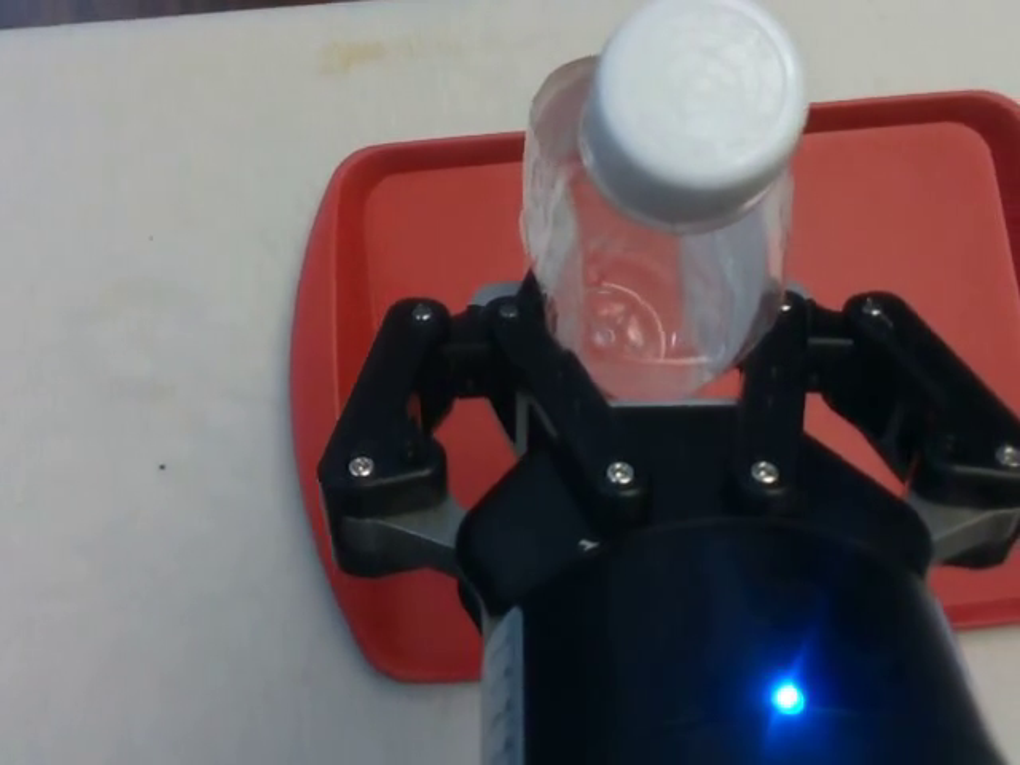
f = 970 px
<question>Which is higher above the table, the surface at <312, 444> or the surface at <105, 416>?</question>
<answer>The surface at <312, 444>.</answer>
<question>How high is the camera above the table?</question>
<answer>About 470 millimeters.</answer>
